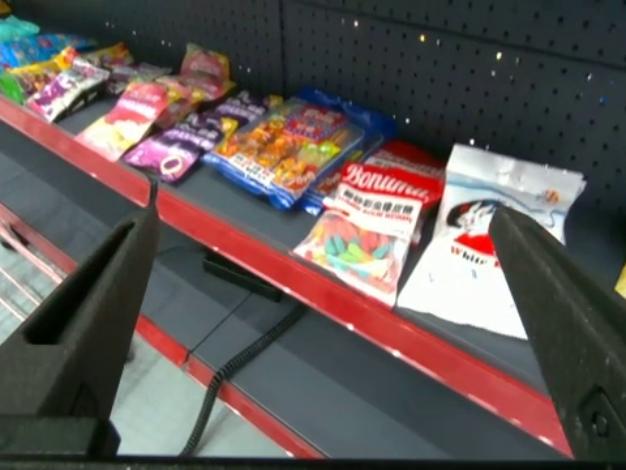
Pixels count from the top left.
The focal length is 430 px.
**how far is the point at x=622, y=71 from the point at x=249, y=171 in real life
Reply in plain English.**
As the crow flies, the point at x=249, y=171 to the point at x=622, y=71 is 0.43 m.

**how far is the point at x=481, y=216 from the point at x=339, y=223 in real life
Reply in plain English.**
As the crow flies, the point at x=339, y=223 to the point at x=481, y=216 is 0.15 m.

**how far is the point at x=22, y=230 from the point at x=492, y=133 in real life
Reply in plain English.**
As the crow flies, the point at x=492, y=133 to the point at x=22, y=230 is 1.17 m.

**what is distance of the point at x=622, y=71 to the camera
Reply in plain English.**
From where the picture was taken, the point at x=622, y=71 is about 0.47 m away.

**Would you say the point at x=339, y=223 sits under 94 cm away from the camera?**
yes

